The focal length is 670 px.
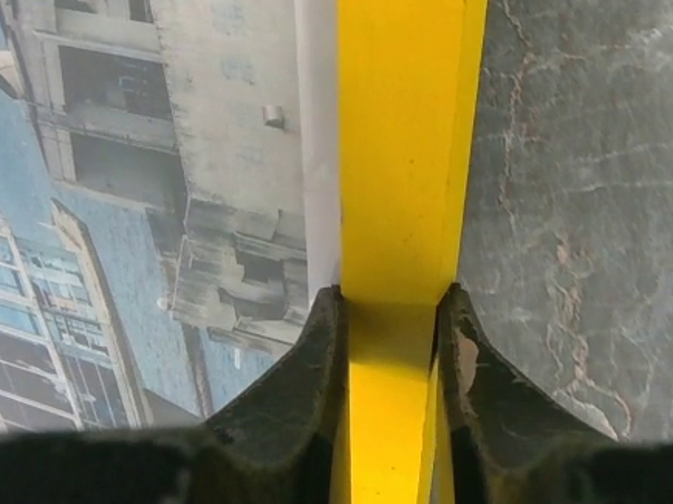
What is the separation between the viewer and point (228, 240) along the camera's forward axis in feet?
0.609

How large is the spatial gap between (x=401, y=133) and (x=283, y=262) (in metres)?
0.080

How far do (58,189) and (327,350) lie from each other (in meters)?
0.125

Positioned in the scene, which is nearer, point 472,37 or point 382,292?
point 472,37

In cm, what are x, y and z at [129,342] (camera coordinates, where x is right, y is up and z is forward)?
(-6.8, -3.0, 23.3)

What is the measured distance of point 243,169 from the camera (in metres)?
0.169

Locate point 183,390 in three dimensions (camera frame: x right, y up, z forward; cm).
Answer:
(-5.2, -4.7, 24.0)

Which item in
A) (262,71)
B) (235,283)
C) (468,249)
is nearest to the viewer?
(262,71)

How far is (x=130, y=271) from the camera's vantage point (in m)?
0.209

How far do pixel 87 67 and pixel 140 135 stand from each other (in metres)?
0.020

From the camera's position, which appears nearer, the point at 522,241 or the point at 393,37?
the point at 393,37

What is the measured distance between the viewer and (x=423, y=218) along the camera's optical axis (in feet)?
0.392

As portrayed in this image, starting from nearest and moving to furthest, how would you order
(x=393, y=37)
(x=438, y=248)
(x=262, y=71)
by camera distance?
(x=393, y=37) → (x=438, y=248) → (x=262, y=71)

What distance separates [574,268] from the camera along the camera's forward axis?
166 millimetres

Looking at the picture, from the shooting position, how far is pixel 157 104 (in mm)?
166

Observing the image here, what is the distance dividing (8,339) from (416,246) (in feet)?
0.625

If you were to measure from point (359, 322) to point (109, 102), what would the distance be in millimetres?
94

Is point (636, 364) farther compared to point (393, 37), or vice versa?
point (636, 364)

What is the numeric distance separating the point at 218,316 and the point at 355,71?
11.8cm

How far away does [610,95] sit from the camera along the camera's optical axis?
136 mm

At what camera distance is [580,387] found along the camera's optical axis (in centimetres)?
19.1

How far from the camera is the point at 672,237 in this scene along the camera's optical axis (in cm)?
15.2

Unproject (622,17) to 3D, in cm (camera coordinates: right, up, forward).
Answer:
(5.7, 4.7, 12.6)
